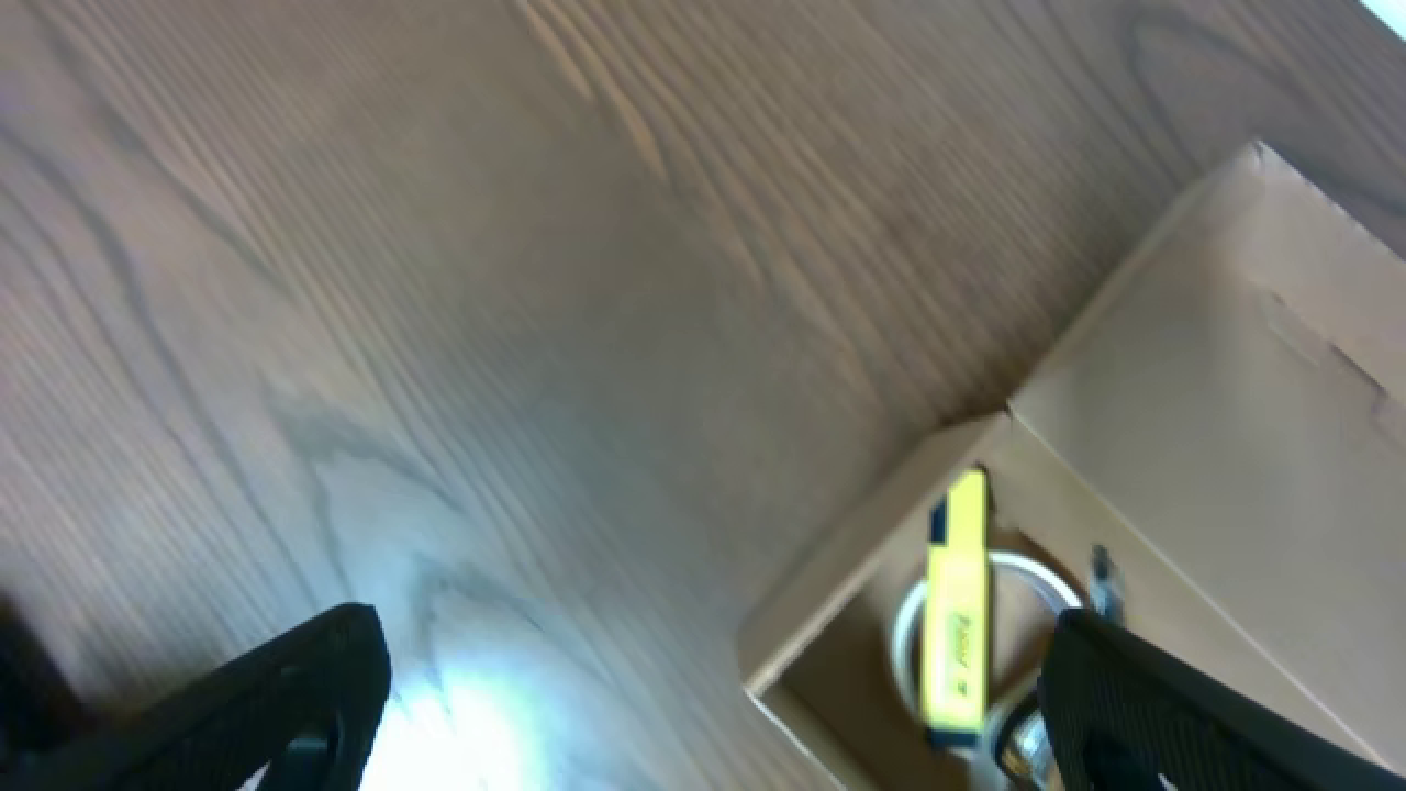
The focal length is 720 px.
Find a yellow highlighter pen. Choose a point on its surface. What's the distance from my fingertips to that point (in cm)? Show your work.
Where the fingertips would meet: pixel (701, 649), depth ~ 9.5 cm
Yellow highlighter pen: pixel (954, 614), depth ~ 29.6 cm
Forward = object depth - fingertip depth = 29.6 - 9.5 = 20.1 cm
Right of the fingertips ~ 10.3 cm
Down from the fingertips ~ 5.7 cm
Distance = sqrt(forward**2 + right**2 + down**2) = sqrt(20.1**2 + 10.3**2 + 5.7**2) = 23.3 cm
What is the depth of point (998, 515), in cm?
34.2
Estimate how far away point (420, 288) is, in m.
0.36
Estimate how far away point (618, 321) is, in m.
0.36
